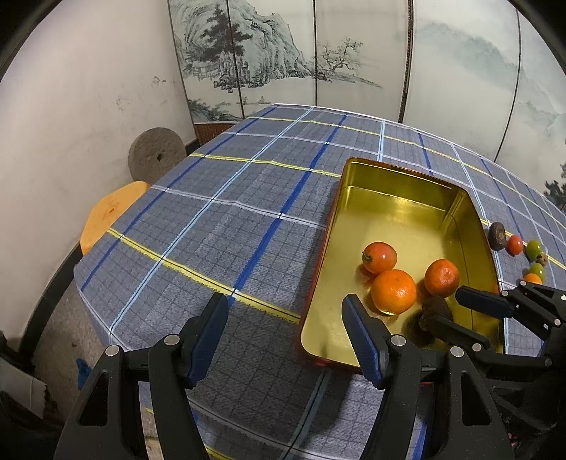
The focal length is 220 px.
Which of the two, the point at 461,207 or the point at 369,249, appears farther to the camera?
the point at 461,207

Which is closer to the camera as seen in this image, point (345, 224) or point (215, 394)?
point (215, 394)

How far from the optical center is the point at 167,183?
32.9 centimetres

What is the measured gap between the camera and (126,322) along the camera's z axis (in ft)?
0.565

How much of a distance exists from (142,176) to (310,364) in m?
1.518

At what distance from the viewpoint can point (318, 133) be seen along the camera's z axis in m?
0.416

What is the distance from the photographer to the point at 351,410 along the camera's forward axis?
4.77 inches

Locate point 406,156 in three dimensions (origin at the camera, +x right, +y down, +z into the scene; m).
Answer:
(0.241, -0.162, 0.354)

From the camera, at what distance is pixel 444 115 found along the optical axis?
1.951 feet

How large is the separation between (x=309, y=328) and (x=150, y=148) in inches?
60.31

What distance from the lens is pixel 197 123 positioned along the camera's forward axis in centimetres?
144.6

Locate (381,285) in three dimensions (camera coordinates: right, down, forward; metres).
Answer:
(0.080, 0.038, 0.162)

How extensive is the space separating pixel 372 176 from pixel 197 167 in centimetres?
28.9

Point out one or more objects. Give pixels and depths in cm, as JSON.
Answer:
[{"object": "tin", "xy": [404, 173], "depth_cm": 23.9}, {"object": "orange stool", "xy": [109, 212], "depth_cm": 55.7}]

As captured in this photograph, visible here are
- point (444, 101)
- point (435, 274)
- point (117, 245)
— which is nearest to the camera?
point (435, 274)

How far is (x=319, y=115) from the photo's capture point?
0.503m

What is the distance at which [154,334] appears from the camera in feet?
0.545

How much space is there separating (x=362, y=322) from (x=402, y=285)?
0.298 feet
